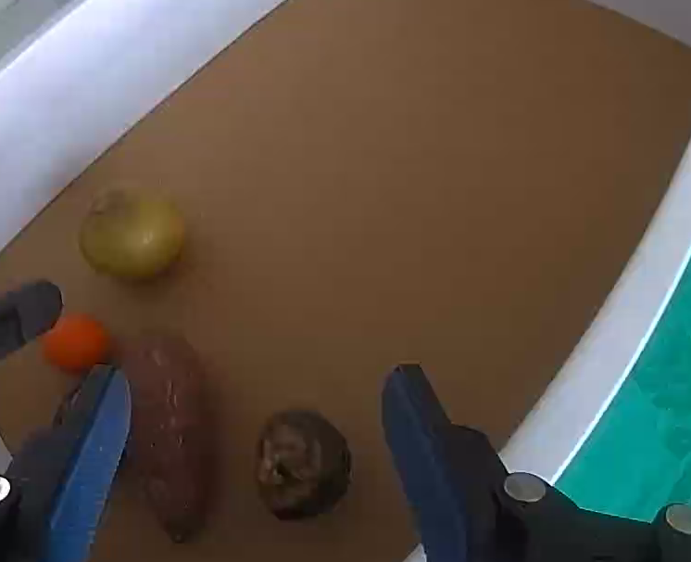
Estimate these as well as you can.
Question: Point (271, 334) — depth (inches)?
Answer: 9.6

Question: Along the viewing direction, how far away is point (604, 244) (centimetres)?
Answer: 23.9

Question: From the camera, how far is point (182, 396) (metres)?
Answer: 0.229

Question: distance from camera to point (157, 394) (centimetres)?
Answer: 22.7

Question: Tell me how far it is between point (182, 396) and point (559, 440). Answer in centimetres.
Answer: 16.0

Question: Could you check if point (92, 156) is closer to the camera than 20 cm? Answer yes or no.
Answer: no

